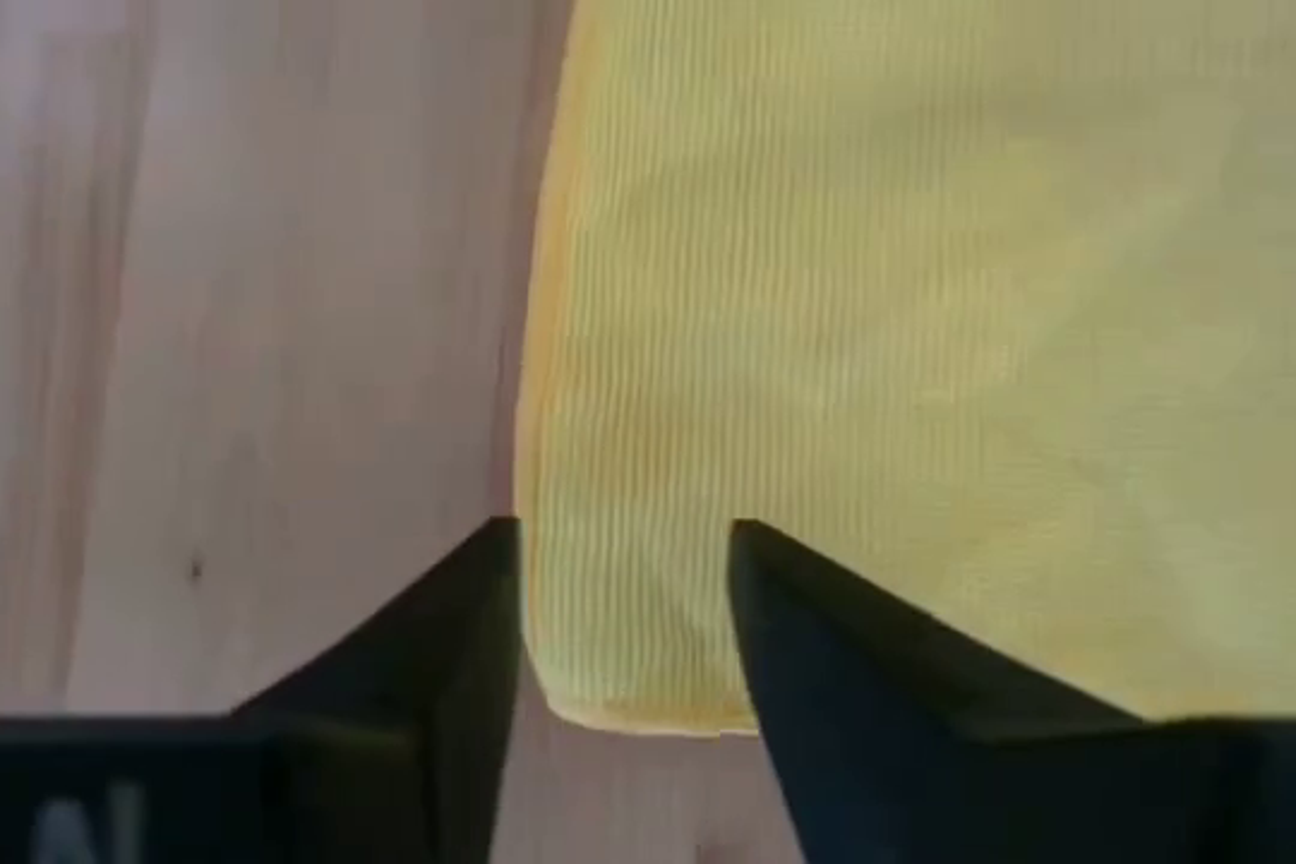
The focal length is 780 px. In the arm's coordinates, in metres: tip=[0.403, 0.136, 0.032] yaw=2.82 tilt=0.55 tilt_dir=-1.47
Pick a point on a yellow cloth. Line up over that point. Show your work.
Yellow cloth: at (932, 303)
Spot straight below the gripper: (664, 560)
Gap right in the image ≈ 0.049 m
Gap up in the image ≈ 0.046 m
Image right, in the arm's axes = (cos(yaw), sin(yaw)) = (cos(2.82), sin(2.82)) = (-0.949, 0.316)
Image up, in the arm's axes = (-sin(yaw), cos(yaw)) = (-0.316, -0.949)
Move = gap right * image right + gap up * image up = 0.049 * (-0.949, 0.316) + 0.046 * (-0.316, -0.949) = (-0.061, -0.028) m
New position = tip + move = (0.403, 0.136) + (-0.061, -0.028) = (0.342, 0.108) m
Length of the move = sqrt((-0.061)^2 + (-0.028)^2) = 0.067 m
Lined up before moving (within 0.02 m)? 0.067 >= 0.02, so no
